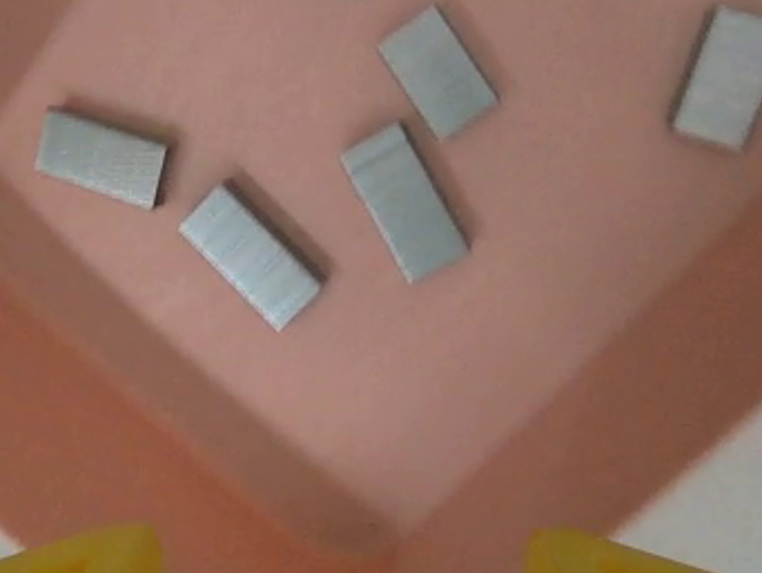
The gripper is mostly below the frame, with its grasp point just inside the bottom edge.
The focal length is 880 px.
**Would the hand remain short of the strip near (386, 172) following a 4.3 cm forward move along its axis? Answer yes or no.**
yes

